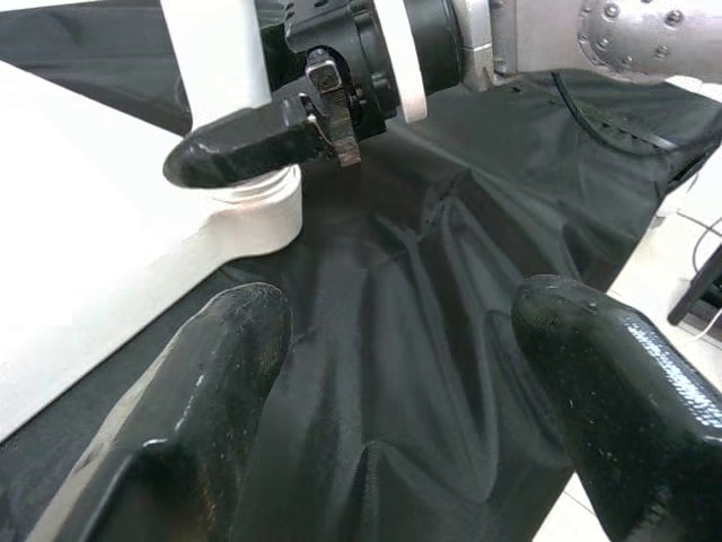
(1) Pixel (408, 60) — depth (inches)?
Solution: Approx. 6.4 inches
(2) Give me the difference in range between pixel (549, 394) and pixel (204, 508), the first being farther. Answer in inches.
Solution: Approx. 1.0 inches
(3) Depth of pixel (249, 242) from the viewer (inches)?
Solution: Approx. 8.0 inches
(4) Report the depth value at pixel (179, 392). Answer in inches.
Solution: Approx. 2.4 inches
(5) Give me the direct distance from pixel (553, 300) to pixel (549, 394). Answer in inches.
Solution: Approx. 0.7 inches
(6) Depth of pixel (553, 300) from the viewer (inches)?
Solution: Approx. 3.4 inches
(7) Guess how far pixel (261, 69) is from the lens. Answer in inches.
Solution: Approx. 6.7 inches
